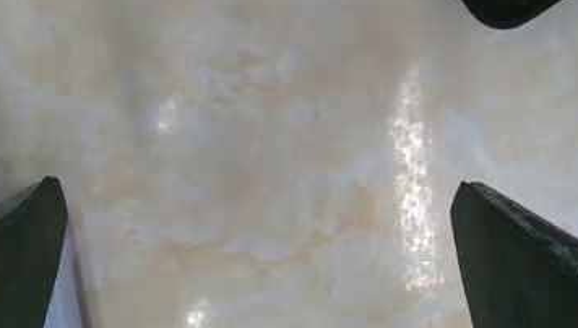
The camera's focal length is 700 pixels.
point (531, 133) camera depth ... 26.1 cm.
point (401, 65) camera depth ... 26.9 cm.
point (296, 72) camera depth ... 28.2 cm.
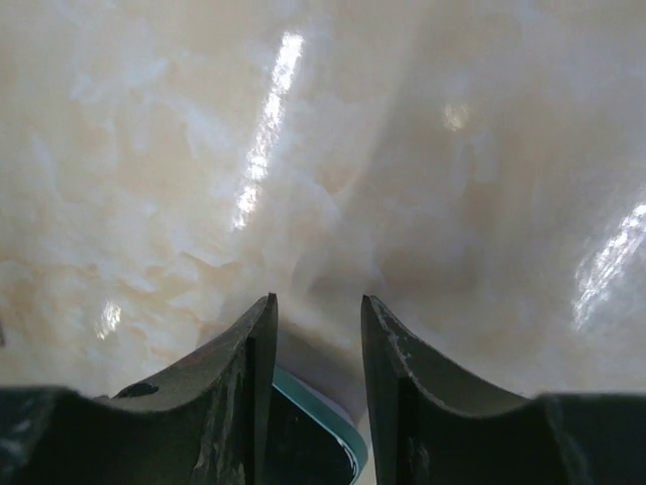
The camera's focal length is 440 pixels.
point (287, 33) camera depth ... 13.3 cm.
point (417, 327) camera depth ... 14.8 cm.
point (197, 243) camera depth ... 17.4 cm.
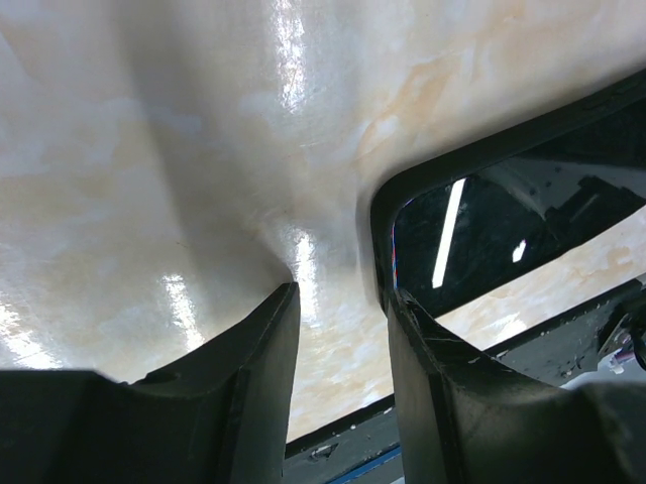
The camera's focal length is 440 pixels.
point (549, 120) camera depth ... 14.8 cm.
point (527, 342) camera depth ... 28.6 cm.
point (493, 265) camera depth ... 17.9 cm.
